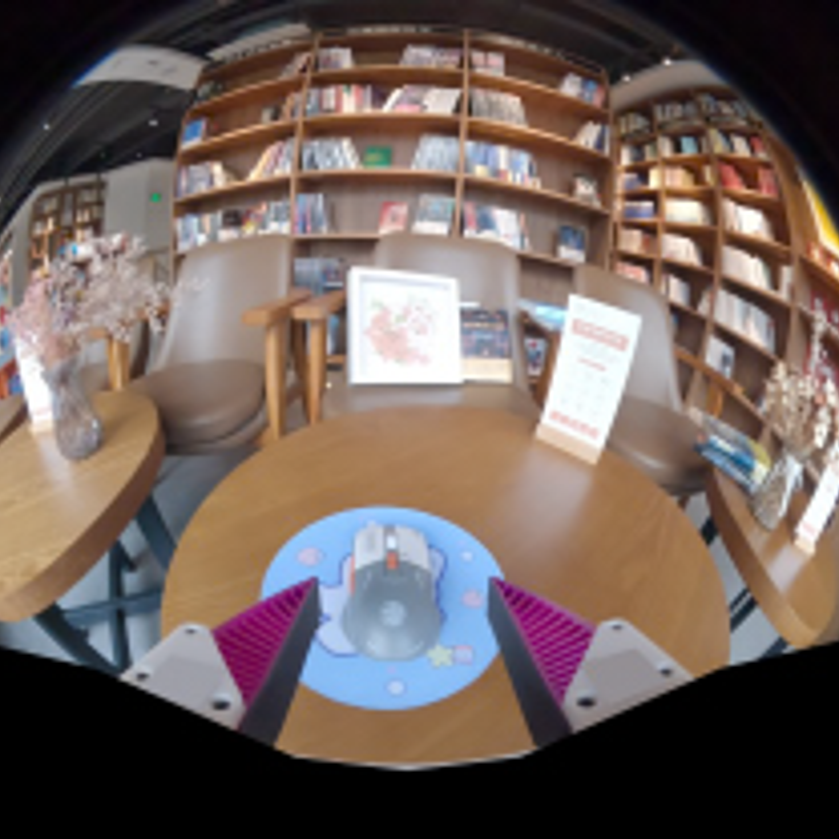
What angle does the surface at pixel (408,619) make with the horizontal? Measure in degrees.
approx. 37 degrees
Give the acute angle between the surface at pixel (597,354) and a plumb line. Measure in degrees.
approx. 0 degrees
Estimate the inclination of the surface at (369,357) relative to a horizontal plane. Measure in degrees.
approx. 61 degrees
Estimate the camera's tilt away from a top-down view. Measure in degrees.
approx. 61 degrees
